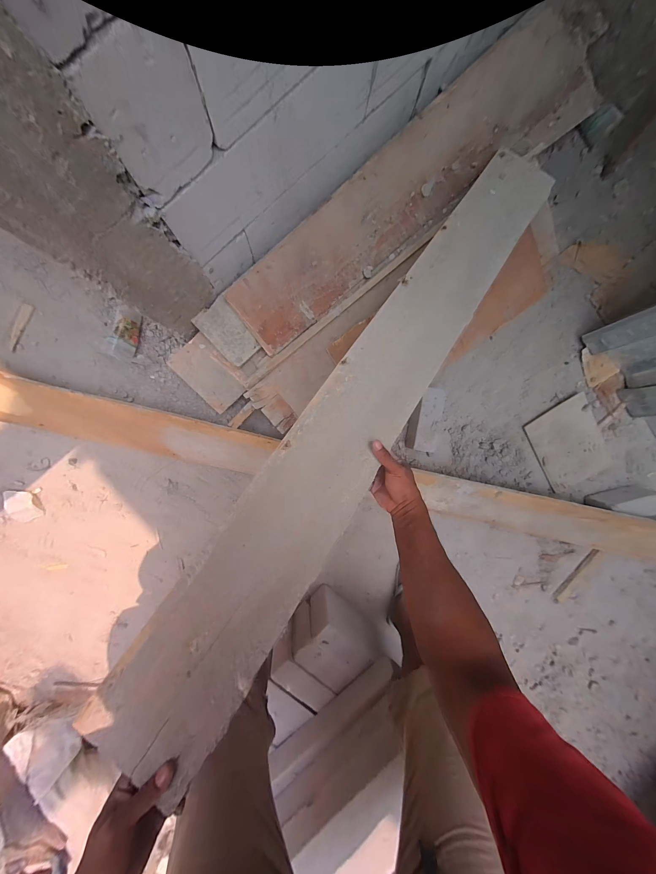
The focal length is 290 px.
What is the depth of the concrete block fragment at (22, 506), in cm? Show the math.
Edge pixels: (0, 509), (44, 509)
True size ≈ 13.6 cm
Size in pixels = 44 - 0 = 44 px
Distance = focal length × true size / size in pixels = 290 × 13.6 / 44 = 89.6 cm
